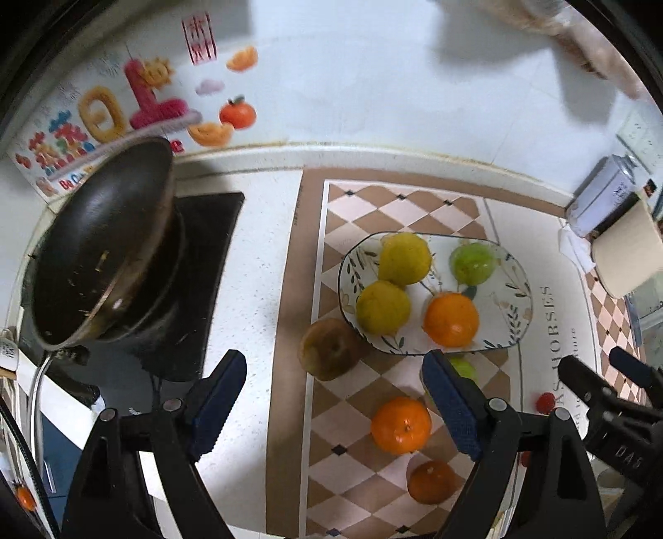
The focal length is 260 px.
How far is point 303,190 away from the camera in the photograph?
388mm

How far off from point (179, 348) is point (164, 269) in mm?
103

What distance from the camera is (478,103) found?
0.271 m

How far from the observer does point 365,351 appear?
0.278m

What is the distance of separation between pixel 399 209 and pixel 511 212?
0.230 metres

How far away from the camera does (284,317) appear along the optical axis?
0.974ft

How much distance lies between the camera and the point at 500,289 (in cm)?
30.2

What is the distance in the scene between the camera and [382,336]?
0.890 ft

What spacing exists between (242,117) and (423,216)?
0.322 meters

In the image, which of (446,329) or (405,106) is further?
(405,106)

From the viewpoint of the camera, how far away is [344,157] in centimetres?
39.2

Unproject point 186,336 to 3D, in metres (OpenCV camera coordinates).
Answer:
(-0.186, 0.083, 0.280)

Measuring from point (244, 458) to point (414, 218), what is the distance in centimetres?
39.6

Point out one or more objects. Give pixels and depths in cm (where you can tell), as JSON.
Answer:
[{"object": "green apple", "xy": [472, 263], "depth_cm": 27.2}, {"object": "leaf-patterned plate", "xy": [520, 307], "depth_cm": 27.8}, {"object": "dark pan", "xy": [99, 245]}, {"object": "brown fruit", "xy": [329, 349], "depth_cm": 22.8}, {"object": "darker orange", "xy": [433, 482], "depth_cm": 16.8}, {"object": "black stove", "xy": [207, 232], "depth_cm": 35.1}]

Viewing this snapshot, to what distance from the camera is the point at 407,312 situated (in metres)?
0.251

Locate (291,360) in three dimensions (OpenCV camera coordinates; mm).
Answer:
(-45, 103, 274)

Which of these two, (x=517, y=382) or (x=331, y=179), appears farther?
(x=331, y=179)

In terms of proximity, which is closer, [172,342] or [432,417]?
[432,417]
